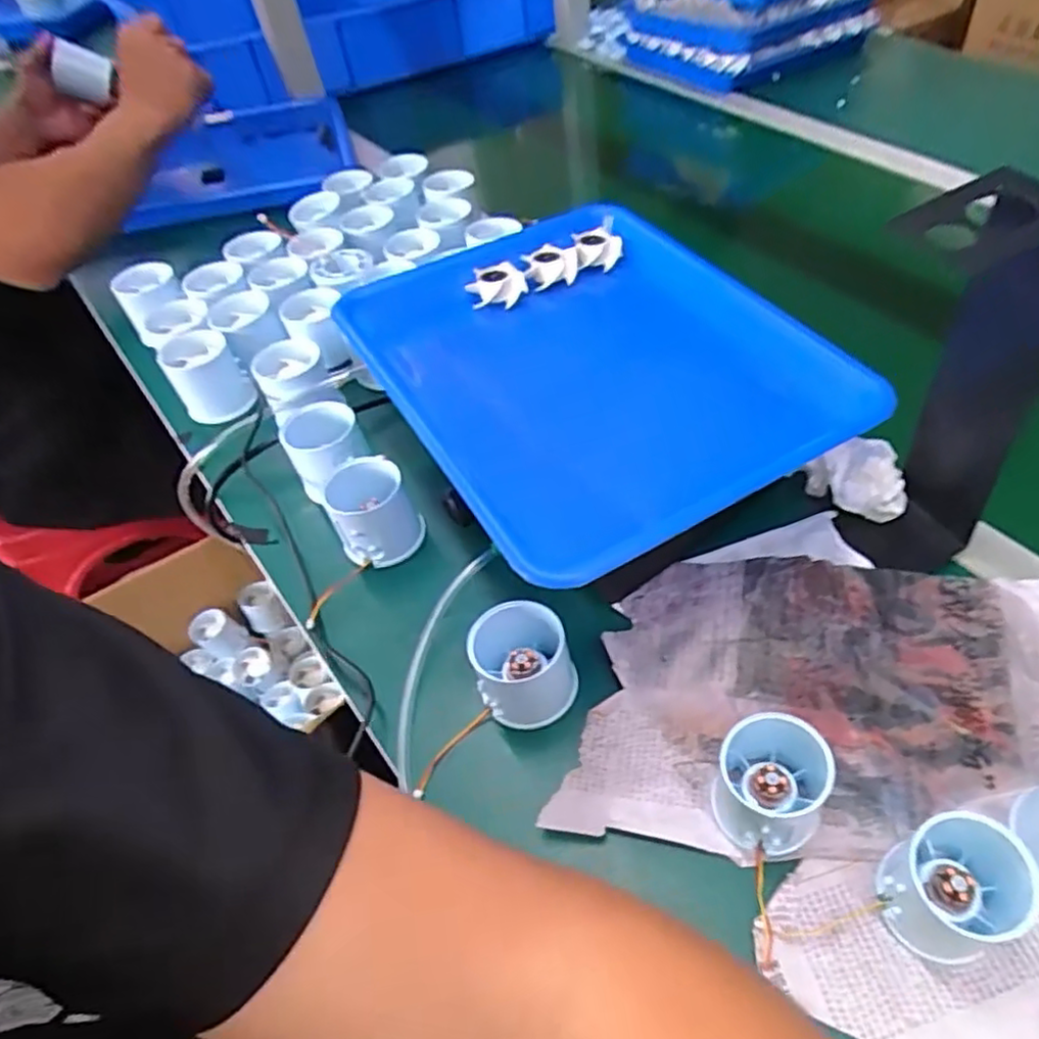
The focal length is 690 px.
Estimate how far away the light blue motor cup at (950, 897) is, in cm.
31.0
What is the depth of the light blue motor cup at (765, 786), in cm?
33.9
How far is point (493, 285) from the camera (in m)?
0.520
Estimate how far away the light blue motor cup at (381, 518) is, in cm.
46.1
